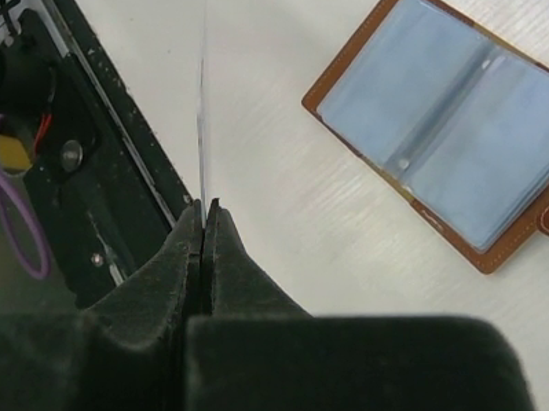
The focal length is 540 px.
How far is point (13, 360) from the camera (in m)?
0.03
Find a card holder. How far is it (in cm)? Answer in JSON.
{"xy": [482, 136], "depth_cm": 29.2}
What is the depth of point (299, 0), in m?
0.39
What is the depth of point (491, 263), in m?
0.28
